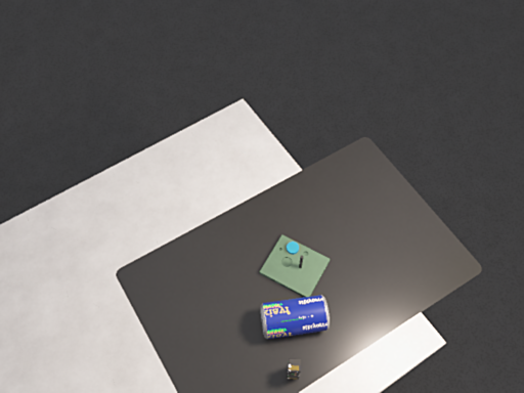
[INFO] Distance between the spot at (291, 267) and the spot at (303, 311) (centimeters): 12.4 centimetres
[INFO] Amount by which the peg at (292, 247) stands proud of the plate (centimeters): 0.9 centimetres
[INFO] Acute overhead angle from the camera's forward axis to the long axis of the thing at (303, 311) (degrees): 81°
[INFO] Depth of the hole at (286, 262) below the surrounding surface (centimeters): 0.3 centimetres
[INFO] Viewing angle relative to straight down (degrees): 30°
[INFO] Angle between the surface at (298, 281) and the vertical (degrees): 90°
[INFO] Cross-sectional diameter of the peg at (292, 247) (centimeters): 2.5 centimetres
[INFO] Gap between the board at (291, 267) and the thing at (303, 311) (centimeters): 1.3 centimetres
